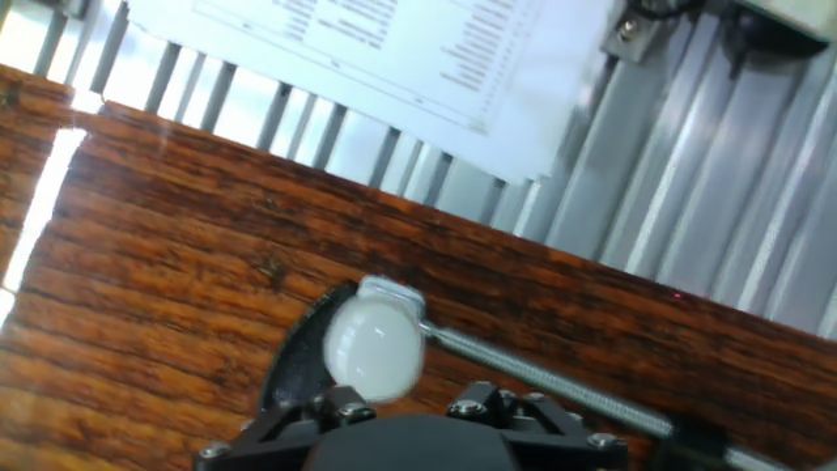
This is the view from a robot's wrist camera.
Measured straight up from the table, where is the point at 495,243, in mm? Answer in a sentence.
Its height is 0 millimeters.
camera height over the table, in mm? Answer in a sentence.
The camera is at 402 millimeters.
